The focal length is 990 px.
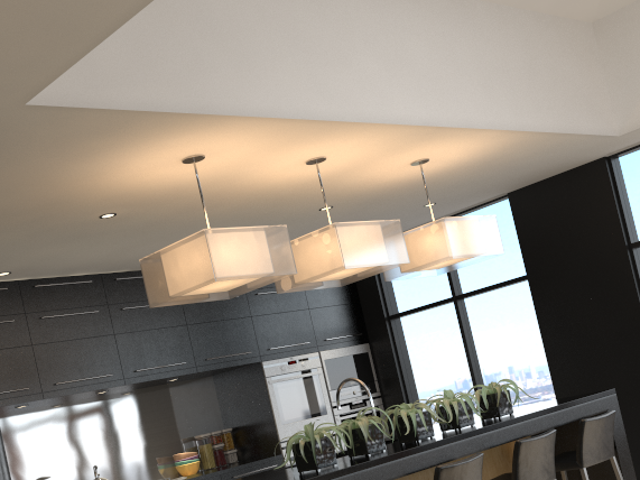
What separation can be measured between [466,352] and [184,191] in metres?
3.92

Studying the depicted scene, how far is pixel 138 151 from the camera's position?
4.76 m

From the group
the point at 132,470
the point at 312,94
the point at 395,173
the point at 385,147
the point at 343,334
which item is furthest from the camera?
the point at 343,334

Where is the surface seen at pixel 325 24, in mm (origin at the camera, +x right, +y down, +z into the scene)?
(22, -1080, 5234)

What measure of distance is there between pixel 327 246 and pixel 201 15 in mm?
1396

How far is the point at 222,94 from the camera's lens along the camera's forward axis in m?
4.57

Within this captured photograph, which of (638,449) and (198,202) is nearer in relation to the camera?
(198,202)

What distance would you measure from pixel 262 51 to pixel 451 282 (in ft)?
14.7

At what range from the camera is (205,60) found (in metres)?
4.56

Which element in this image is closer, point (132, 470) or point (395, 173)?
point (395, 173)

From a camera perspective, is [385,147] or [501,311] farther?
[501,311]

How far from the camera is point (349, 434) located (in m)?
5.04

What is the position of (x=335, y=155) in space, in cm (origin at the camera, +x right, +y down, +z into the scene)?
(9, -47, 576)

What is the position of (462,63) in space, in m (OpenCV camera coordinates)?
(0.82, -1.01, 6.03)

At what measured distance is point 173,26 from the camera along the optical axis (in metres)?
4.48

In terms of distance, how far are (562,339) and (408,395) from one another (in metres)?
1.74

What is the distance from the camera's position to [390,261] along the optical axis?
5.54 meters

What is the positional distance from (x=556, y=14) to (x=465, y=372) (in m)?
3.28

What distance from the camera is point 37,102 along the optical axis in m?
3.85

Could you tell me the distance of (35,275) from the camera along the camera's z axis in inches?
277

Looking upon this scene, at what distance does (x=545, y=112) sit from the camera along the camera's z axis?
656 cm

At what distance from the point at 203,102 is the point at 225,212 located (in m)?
2.11

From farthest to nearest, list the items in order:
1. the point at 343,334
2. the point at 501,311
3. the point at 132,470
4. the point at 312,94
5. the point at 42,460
the point at 343,334 > the point at 501,311 > the point at 132,470 > the point at 42,460 > the point at 312,94
